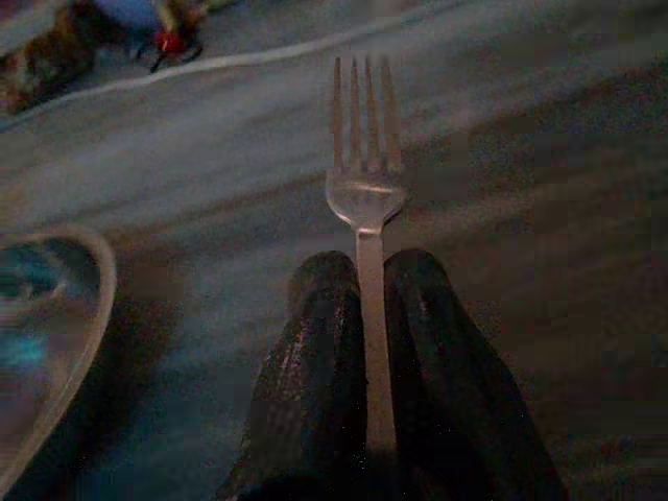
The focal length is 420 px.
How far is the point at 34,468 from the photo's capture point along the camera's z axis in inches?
4.61

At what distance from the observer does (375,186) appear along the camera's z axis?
0.13 metres

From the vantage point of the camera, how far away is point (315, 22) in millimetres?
327

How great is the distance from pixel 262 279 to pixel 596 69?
0.518 ft

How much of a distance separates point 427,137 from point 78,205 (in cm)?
21.9

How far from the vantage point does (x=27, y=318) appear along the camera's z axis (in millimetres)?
173

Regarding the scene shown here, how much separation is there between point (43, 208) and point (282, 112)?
17.6 centimetres

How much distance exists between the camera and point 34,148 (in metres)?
0.37

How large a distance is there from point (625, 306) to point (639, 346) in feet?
0.04

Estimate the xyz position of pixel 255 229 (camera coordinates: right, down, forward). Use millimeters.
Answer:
(-34, -7, 182)

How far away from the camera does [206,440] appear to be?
11.9 centimetres

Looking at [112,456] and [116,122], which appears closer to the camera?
[112,456]

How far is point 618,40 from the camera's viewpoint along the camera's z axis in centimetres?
17.8

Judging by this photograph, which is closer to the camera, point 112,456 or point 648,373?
point 648,373

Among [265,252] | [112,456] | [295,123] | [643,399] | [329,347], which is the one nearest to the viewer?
[329,347]

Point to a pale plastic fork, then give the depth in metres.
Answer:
(364, 189), 0.128 metres

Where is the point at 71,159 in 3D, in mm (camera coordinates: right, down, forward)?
(-202, -65, 325)

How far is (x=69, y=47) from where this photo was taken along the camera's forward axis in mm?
398
